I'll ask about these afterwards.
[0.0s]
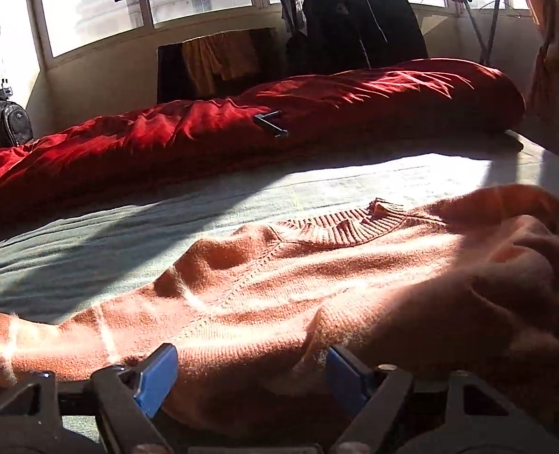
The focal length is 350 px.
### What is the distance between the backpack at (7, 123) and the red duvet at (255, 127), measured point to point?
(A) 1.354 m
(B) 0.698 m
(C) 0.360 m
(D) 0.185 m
A

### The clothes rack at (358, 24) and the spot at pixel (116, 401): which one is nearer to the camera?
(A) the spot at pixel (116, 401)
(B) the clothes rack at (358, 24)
A

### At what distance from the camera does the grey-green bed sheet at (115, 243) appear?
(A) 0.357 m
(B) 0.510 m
B

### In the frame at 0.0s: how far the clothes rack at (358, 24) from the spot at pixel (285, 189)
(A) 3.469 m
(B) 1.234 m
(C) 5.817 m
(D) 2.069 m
B

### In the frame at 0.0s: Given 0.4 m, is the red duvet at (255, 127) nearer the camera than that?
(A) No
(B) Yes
A

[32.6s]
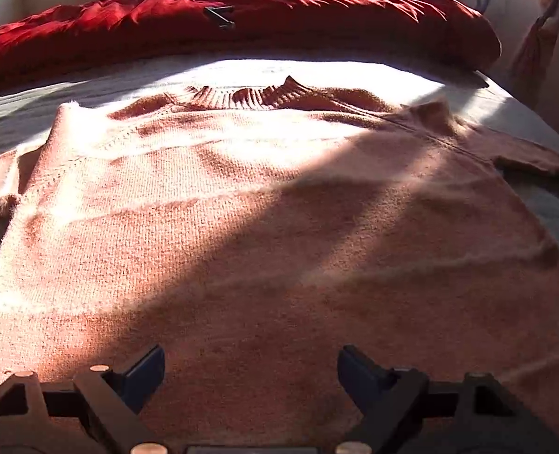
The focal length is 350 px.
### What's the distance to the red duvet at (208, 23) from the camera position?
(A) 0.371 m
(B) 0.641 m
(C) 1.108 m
B

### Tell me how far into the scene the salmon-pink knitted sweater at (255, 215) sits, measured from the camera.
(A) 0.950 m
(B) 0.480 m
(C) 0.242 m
C

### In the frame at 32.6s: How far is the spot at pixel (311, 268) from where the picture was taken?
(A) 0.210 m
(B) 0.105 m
A

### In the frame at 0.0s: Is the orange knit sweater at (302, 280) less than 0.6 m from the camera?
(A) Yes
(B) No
A

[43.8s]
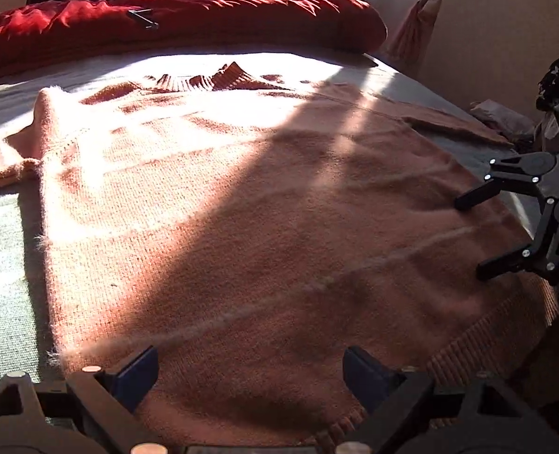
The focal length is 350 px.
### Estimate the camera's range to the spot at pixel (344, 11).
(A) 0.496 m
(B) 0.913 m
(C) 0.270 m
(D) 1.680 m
B

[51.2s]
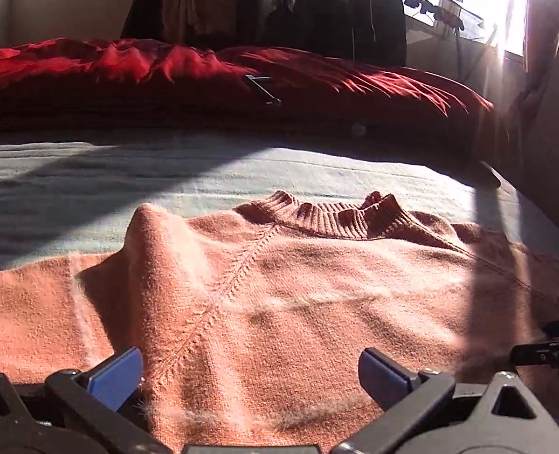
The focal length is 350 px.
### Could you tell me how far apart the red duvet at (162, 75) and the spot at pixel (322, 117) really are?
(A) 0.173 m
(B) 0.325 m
B

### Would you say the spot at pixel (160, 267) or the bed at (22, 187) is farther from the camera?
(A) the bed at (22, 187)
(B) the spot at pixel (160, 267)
A

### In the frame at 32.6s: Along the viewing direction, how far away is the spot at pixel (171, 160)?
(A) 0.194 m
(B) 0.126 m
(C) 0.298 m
C

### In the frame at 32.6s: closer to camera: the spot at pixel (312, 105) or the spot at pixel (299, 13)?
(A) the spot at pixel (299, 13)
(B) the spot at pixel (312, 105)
B

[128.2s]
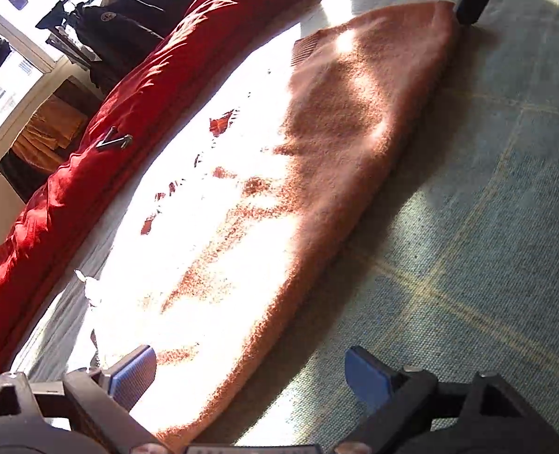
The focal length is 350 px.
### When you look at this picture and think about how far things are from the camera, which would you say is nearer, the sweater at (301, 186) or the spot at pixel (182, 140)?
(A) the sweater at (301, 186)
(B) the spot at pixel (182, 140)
A

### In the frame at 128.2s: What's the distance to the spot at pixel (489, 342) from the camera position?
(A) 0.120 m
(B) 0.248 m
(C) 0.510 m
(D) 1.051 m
A

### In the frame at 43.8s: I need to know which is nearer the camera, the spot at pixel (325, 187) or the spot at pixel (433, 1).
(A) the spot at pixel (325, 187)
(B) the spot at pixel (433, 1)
A

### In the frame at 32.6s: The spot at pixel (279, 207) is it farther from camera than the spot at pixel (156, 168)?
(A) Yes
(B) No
B

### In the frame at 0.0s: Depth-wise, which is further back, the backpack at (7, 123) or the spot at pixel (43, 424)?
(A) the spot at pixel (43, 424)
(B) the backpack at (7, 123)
B

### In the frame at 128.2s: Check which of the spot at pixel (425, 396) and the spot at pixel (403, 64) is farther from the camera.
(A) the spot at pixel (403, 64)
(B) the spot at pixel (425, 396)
A

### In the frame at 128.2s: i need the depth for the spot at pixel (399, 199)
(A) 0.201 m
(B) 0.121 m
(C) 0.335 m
A

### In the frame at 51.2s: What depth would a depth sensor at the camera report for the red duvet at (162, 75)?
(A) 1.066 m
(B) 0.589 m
B

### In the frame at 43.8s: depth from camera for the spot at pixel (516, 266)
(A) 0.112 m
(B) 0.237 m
B

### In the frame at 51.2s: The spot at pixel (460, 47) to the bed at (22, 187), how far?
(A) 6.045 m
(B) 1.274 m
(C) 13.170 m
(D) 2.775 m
D

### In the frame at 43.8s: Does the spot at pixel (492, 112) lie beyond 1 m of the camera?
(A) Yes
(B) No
A

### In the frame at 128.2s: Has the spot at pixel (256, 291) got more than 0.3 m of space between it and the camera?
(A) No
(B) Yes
A

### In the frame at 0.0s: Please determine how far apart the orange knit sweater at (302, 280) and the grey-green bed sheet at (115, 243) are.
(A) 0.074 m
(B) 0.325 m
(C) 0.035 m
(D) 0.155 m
B

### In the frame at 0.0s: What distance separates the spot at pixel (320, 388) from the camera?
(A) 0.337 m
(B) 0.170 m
B

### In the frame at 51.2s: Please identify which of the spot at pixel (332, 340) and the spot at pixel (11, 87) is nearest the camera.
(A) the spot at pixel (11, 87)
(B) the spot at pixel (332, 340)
B

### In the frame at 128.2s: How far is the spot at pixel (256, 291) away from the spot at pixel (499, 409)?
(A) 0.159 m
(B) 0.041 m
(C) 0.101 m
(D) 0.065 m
A

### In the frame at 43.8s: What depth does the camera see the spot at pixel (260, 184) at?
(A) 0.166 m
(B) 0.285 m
B

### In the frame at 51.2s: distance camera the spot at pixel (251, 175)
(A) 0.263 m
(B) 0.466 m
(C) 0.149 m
B

